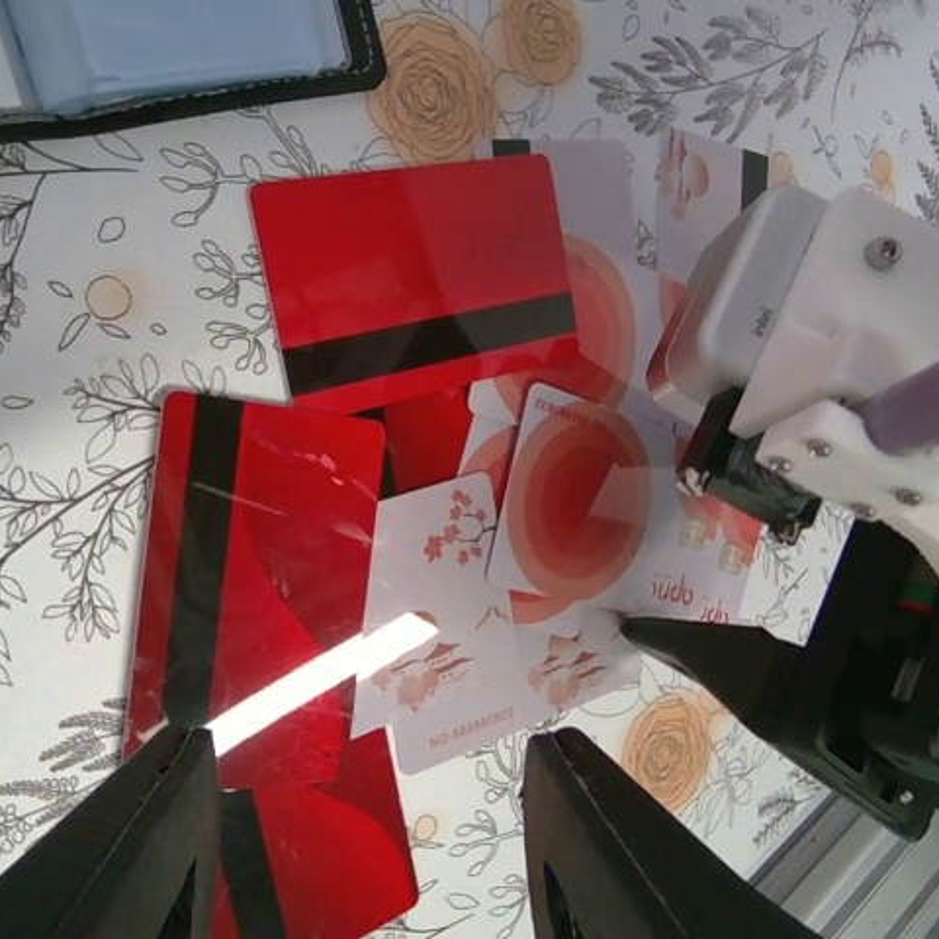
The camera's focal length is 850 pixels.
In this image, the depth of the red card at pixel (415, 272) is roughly 20.6 centimeters.
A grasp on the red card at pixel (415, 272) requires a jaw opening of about 5.3 centimeters.
